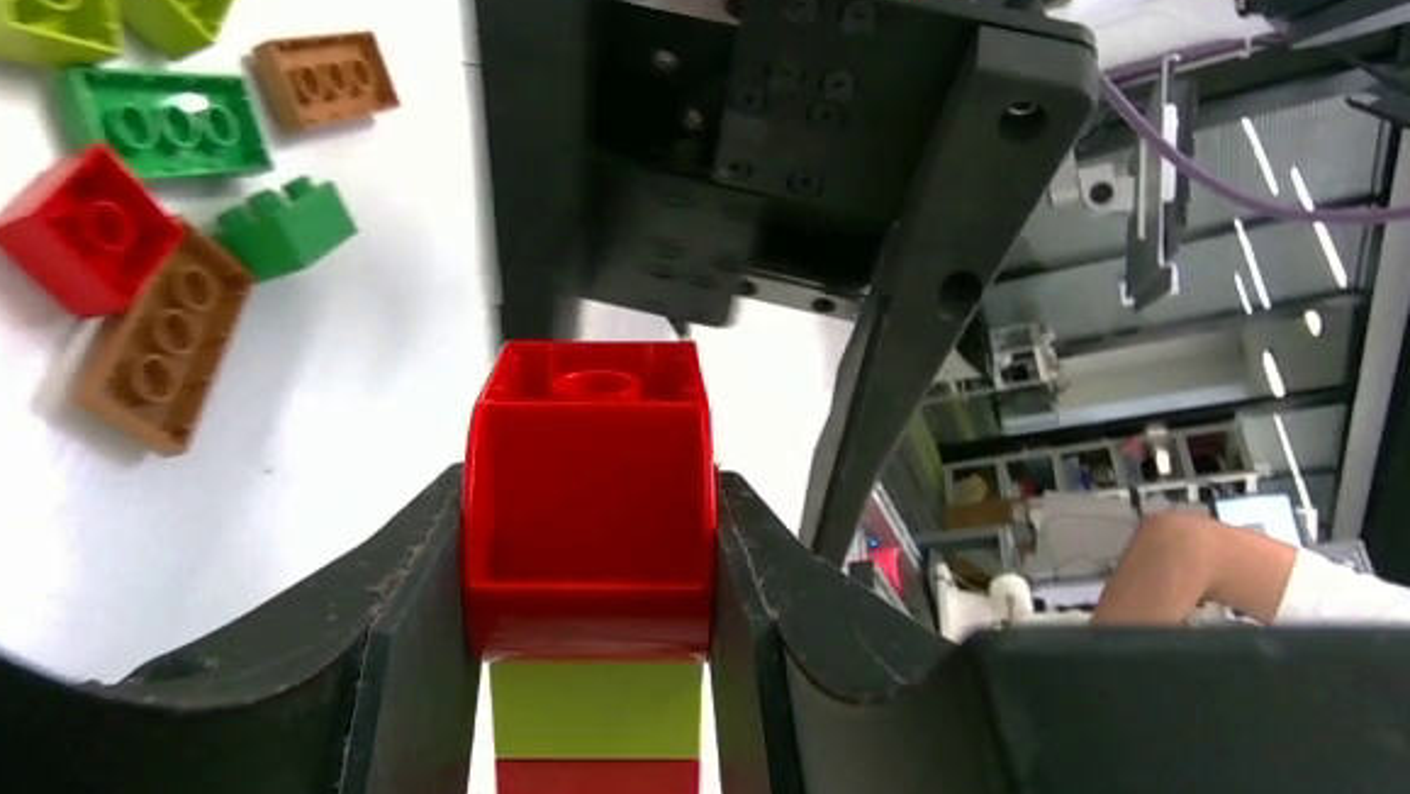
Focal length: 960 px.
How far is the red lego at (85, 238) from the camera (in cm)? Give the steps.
Physical size ≈ 3.6 cm
Opposite edges: (41, 283), (141, 183)
Size in the image = √((141 − 41)² + (283 − 183)²) = 141 px
Depth = focal length × physical size / size in the image = 960 × 3.6 / 141 = 24.5 cm
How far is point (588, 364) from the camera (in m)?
0.153
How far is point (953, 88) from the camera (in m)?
0.166
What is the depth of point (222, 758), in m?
0.051
